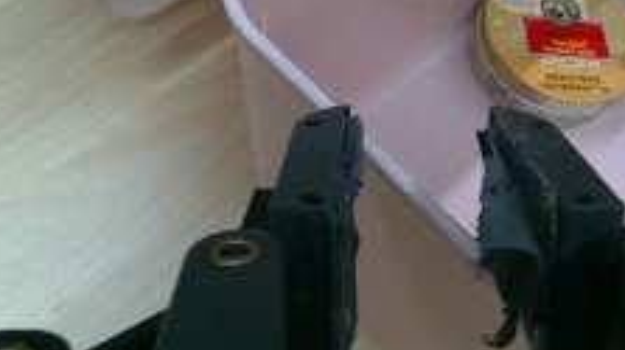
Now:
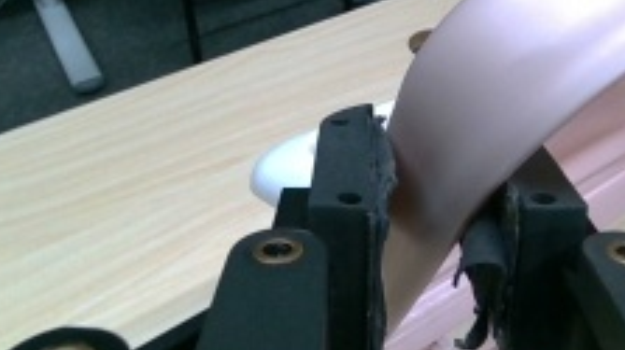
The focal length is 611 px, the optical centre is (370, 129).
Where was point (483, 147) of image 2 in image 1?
moved
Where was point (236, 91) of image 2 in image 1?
out of view
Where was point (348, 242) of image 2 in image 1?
on the gripper
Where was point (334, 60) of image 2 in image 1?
out of view
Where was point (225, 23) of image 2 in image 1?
out of view
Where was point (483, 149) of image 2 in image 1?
moved
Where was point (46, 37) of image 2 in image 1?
out of view
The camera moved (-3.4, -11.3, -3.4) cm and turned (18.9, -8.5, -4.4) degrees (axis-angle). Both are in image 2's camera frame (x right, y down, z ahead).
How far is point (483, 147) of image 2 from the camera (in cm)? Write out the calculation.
In image 1: it moved, so can't triangulate
Depth: about 8.4 cm
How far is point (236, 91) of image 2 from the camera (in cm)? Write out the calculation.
In image 1: out of view, so can't triangulate
Depth: about 49.1 cm
